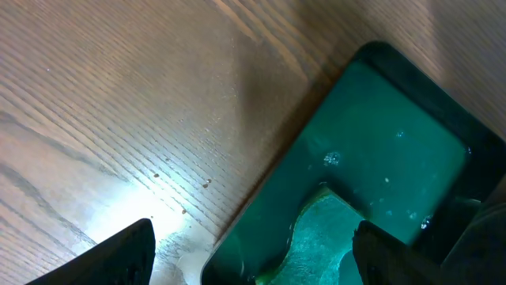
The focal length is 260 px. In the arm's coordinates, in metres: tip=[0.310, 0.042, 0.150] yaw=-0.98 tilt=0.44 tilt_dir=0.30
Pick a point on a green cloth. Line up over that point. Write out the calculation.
Green cloth: pixel (316, 238)
Going straight down, the gripper lands at: (232, 171)
Gap right in the picture ≈ 0.077 m
Gap up in the picture ≈ -0.059 m
Picture right, in the arm's axes = (cos(yaw), sin(yaw)) = (cos(-0.98), sin(-0.98)) = (0.557, -0.830)
Picture up, in the arm's axes = (-sin(yaw), cos(yaw)) = (0.830, 0.557)
Move = gap right · picture right + gap up · picture up = 0.077 · (0.557, -0.830) + (-0.059) · (0.830, 0.557) = (-0.006, -0.097) m
Goal = tip + move = (0.310, 0.042) + (-0.006, -0.097) = (0.304, -0.055) m
Distance to move = √((-0.006)² + (-0.097)²) = 0.097 m
Already lined up (within 0.02 m)? 0.097 ≥ 0.02, so no
